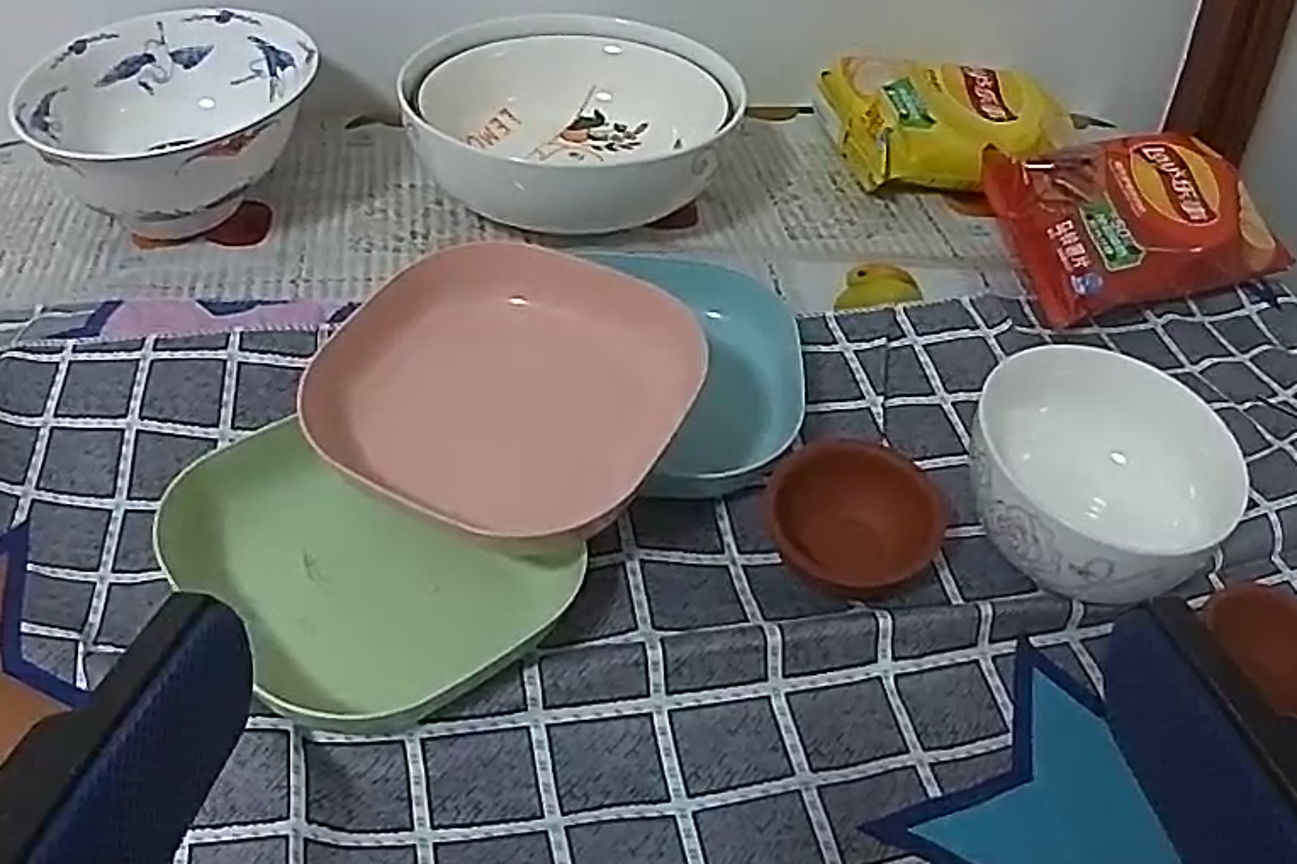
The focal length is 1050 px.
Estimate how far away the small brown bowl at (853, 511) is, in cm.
42.0
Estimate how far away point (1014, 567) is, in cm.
41.6
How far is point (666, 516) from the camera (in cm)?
41.8
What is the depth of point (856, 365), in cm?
50.4
